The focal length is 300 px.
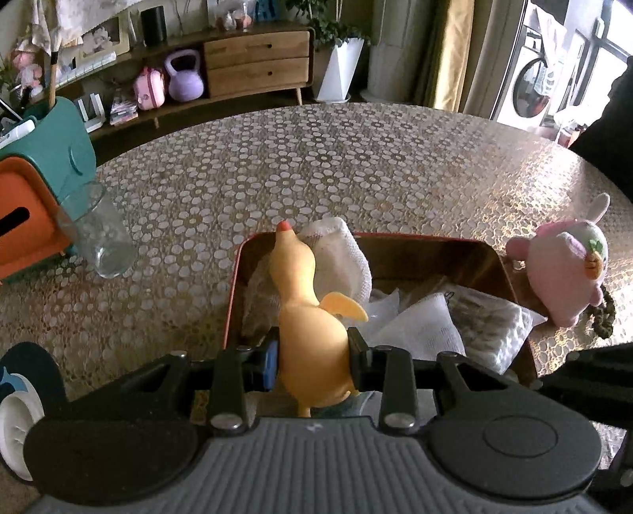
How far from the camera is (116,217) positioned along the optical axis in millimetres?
216

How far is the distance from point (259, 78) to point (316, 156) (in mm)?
1182

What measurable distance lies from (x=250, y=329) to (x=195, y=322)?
61 mm

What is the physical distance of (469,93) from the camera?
1.274 metres

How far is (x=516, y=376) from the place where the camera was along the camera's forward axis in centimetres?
14.5

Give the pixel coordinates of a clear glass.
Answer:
(99, 237)

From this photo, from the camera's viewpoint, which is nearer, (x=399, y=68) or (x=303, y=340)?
(x=303, y=340)

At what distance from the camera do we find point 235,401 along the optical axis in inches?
2.60

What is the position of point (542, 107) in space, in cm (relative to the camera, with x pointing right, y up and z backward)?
(167.7, 114.8, -144.7)

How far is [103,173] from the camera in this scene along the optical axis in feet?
1.089

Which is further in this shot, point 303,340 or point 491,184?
point 491,184

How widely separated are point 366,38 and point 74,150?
1609 millimetres

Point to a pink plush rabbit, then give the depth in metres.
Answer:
(566, 269), 0.182 metres

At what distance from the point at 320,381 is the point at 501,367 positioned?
10.3 centimetres

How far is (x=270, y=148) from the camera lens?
357mm

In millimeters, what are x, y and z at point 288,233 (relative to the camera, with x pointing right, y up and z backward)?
(-15, 18, -175)

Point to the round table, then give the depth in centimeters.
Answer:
(317, 158), 34.6 centimeters

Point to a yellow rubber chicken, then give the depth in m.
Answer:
[305,301], 0.143 m

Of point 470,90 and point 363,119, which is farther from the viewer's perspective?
point 470,90

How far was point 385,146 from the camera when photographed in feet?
1.229

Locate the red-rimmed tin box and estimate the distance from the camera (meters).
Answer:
(235, 293), 0.166 meters

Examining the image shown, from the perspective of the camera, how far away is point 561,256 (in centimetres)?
18.3
